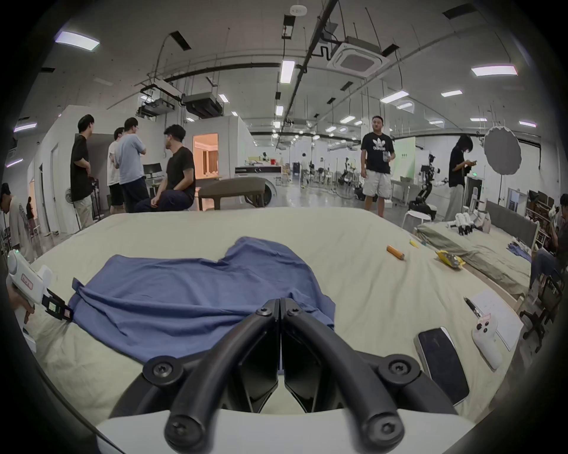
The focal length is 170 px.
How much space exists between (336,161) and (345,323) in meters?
8.072

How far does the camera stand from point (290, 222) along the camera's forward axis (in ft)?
2.549

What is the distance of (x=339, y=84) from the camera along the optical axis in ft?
18.312

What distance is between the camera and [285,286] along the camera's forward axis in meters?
0.354

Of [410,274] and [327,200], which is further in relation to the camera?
[327,200]

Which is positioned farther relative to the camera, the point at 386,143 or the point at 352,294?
the point at 386,143

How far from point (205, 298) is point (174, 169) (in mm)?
1546

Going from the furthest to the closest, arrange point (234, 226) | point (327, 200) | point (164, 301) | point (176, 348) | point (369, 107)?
point (369, 107) > point (327, 200) > point (234, 226) > point (164, 301) > point (176, 348)

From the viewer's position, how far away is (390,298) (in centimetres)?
30.3

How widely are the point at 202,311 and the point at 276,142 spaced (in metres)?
8.074

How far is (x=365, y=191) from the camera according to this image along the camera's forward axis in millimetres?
2355

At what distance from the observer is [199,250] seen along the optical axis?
1.627 ft

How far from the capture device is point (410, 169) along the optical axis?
3.799 meters

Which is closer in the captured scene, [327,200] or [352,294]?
[352,294]

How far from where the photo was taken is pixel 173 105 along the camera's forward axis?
434.2 centimetres

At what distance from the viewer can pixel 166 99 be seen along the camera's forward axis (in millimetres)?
3886

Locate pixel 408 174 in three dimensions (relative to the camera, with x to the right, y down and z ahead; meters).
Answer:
(3.641, -1.567, 3.914)

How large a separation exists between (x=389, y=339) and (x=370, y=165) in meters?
2.494

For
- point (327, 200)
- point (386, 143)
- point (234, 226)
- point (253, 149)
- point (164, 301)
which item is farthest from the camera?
point (253, 149)

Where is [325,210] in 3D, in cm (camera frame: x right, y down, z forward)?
(25.1, -10.3, 100.4)

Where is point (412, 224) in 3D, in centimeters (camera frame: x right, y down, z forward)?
(152.9, -4.0, 162.8)

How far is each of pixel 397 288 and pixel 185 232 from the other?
77.3 cm

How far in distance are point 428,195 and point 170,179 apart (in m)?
4.796
